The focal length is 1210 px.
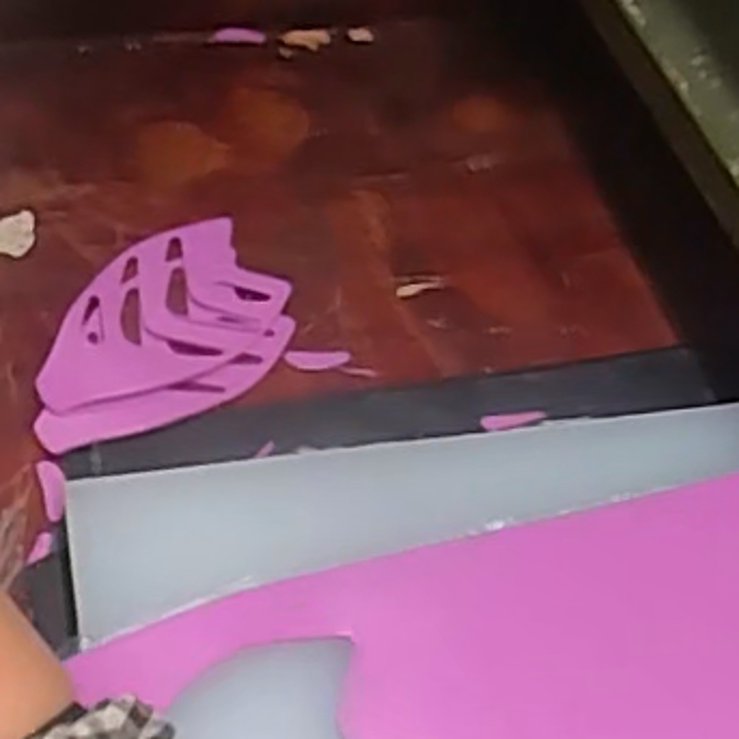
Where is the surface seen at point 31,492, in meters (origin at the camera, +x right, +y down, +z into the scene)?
(-0.144, 0.052, 0.510)

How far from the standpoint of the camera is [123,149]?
65.8cm

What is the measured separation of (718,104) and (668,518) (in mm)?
191

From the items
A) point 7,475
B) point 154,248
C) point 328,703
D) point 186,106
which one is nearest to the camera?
point 328,703

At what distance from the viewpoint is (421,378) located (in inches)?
22.74

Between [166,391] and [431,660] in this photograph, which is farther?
[166,391]

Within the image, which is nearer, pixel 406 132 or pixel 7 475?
pixel 7 475

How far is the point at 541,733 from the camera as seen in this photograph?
0.441m

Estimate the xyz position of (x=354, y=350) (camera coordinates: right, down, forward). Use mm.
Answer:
(-8, -9, 589)

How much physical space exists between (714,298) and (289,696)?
305 millimetres

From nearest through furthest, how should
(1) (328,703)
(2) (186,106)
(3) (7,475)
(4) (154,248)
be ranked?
(1) (328,703)
(3) (7,475)
(4) (154,248)
(2) (186,106)

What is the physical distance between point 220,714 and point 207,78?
0.413 metres

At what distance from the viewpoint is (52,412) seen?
53.3 cm

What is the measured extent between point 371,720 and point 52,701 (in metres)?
0.135

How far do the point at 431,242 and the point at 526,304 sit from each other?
0.203ft

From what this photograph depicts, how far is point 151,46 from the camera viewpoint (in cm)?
72.0

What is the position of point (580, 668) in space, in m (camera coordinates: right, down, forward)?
(0.080, 0.114, 0.461)

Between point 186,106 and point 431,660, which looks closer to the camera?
point 431,660

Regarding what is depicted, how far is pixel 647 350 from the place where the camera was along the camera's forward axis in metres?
0.593

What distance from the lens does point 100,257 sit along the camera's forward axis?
605 mm

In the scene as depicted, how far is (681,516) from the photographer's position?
1.656ft

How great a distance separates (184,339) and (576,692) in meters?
0.242

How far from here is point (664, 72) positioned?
0.576m
